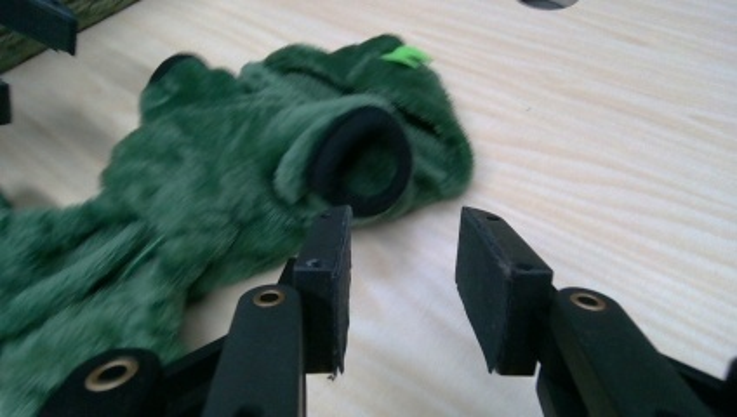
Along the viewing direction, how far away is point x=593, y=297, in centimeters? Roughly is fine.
~7 cm
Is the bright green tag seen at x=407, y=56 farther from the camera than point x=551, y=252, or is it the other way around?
the bright green tag seen at x=407, y=56
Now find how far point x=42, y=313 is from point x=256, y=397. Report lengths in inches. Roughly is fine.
~6 in
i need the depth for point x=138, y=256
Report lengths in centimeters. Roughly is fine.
~15 cm
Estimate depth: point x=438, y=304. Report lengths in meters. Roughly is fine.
~0.16 m
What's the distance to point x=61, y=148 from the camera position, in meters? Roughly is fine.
~0.23 m
